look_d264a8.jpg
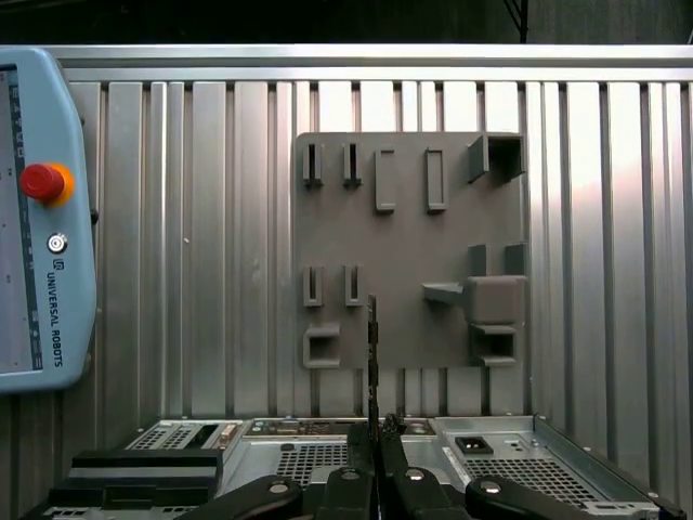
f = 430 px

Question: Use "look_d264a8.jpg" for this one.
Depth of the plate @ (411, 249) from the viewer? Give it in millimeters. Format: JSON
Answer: {"answer_mm": 393}

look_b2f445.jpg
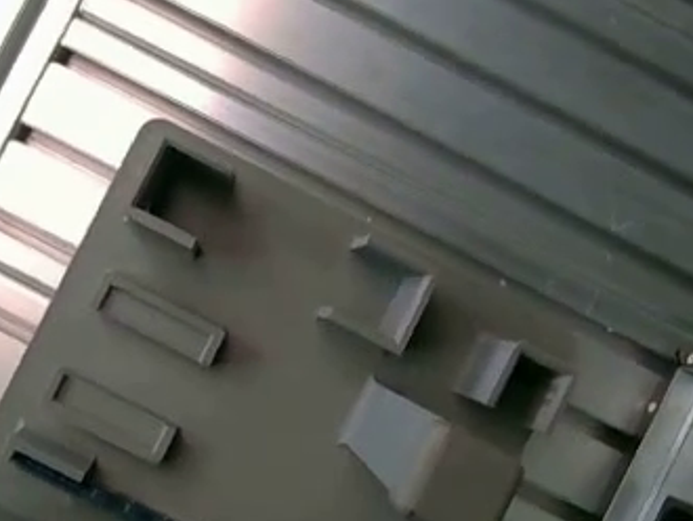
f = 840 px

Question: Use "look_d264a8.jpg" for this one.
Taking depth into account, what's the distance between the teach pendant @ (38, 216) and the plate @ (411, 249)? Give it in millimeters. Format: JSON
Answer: {"answer_mm": 321}

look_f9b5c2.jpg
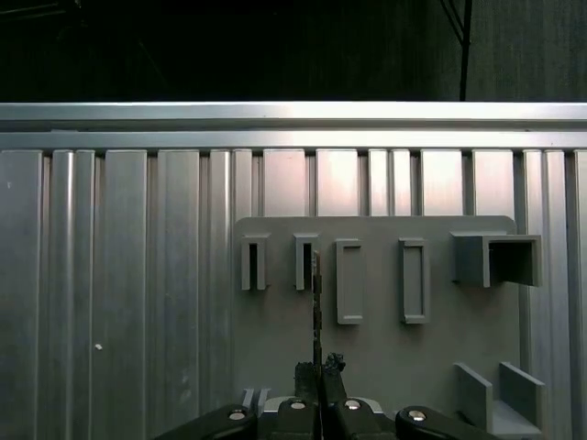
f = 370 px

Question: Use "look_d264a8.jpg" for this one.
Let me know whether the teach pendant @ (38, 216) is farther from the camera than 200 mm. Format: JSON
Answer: {"answer": true}

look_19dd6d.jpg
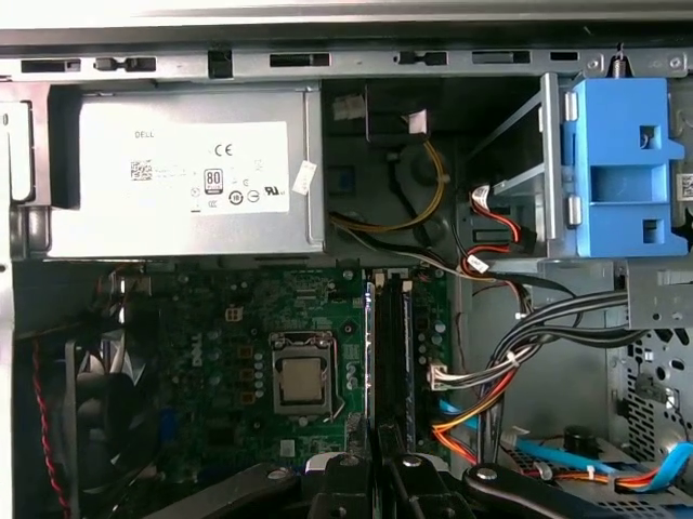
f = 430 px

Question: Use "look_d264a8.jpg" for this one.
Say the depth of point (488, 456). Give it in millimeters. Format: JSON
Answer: {"answer_mm": 337}

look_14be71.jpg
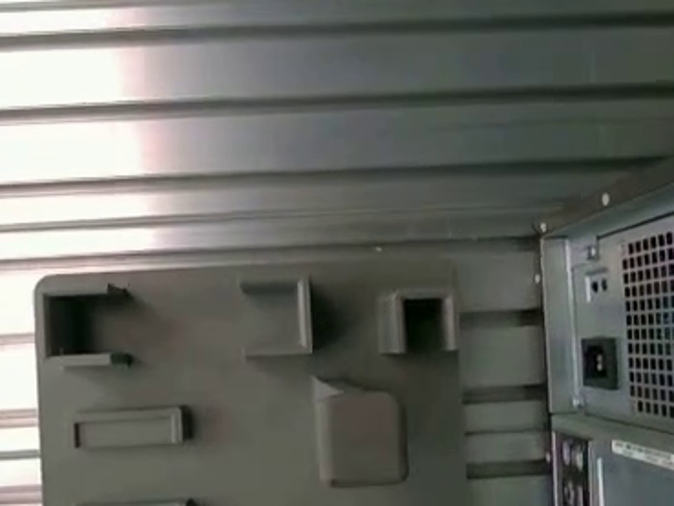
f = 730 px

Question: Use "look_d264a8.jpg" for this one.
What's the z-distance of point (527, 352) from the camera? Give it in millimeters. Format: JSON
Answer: {"answer_mm": 399}

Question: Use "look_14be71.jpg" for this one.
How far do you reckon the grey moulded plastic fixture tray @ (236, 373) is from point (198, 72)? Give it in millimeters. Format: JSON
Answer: {"answer_mm": 161}

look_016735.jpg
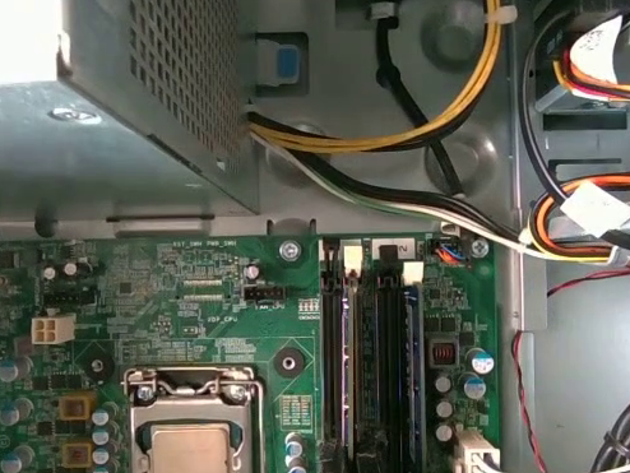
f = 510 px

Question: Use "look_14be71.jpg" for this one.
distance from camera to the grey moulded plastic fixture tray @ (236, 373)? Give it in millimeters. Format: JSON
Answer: {"answer_mm": 366}

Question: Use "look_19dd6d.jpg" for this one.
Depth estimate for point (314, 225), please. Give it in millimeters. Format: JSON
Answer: {"answer_mm": 202}

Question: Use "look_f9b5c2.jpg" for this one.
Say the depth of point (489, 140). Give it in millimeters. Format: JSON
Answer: {"answer_mm": 274}

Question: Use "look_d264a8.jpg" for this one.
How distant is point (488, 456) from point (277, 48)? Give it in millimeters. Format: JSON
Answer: {"answer_mm": 401}

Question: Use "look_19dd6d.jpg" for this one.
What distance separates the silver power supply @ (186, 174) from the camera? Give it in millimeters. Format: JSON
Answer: {"answer_mm": 201}

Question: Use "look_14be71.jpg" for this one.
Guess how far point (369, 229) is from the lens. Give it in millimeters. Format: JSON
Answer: {"answer_mm": 389}

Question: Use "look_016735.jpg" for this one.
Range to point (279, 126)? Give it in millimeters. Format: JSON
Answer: {"answer_mm": 183}

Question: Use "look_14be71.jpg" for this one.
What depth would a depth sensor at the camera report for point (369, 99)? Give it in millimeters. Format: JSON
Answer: {"answer_mm": 399}

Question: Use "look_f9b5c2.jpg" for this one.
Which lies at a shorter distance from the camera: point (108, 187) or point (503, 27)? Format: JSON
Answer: {"answer": "point (108, 187)"}

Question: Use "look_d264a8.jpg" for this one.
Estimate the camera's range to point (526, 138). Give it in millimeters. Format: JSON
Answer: {"answer_mm": 404}

